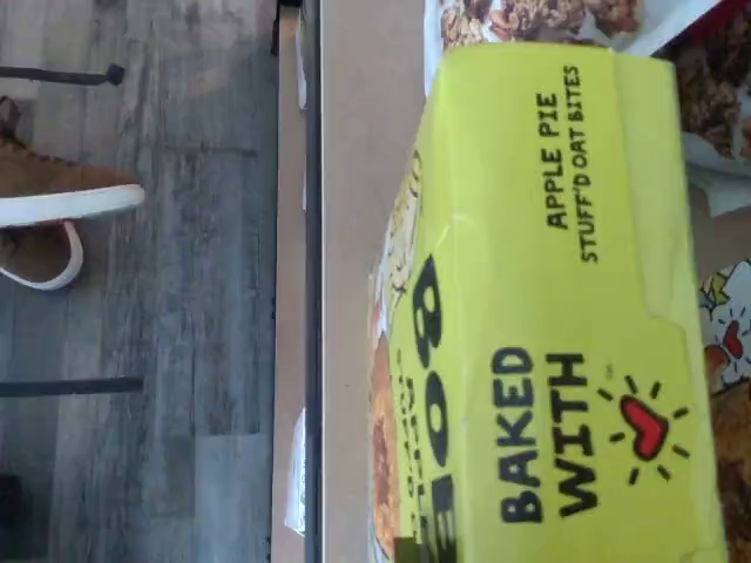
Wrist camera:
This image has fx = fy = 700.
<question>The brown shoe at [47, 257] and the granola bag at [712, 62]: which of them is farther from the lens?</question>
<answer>the brown shoe</answer>
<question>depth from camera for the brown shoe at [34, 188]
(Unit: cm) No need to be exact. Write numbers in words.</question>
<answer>eighty-four centimetres</answer>
